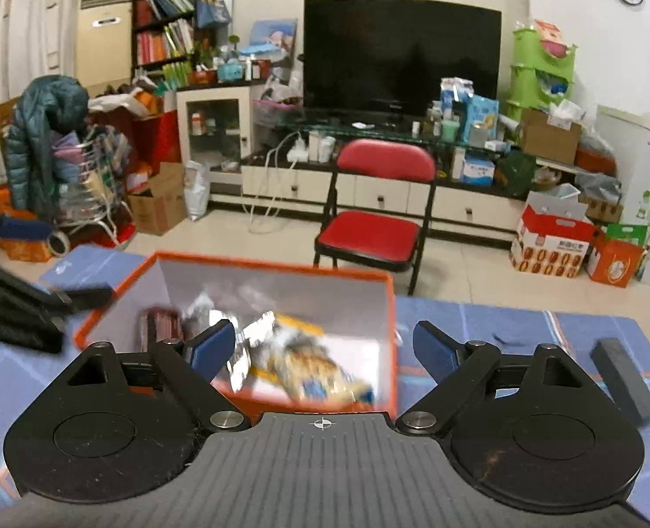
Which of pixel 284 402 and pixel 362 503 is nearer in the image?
pixel 362 503

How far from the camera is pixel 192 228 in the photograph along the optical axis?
1528 mm

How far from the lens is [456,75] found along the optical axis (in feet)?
4.294

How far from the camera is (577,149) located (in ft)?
3.811

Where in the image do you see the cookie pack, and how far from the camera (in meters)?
[316,368], 0.302 meters

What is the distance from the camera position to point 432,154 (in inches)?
53.52

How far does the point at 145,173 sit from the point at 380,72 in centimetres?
137.8

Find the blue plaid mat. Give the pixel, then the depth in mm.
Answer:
[517,324], 411 mm

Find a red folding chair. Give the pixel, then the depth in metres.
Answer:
(377, 232), 0.950 metres

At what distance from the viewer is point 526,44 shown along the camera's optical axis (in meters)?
1.150

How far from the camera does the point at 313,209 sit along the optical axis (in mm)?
1535

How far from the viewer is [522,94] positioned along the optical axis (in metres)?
1.297

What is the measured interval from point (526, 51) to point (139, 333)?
74.42 inches

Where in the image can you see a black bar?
[623, 377]

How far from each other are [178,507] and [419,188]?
4.782 feet

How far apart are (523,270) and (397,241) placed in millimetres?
755

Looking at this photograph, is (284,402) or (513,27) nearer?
(284,402)

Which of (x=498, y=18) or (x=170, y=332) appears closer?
(x=170, y=332)

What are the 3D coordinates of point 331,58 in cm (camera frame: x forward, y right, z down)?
(145.3, 2.9, -106.1)

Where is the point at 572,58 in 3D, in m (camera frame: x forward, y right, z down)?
(1.071, 1.294, -1.050)

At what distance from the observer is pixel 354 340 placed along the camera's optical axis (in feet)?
1.257

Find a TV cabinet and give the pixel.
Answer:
[364,193]
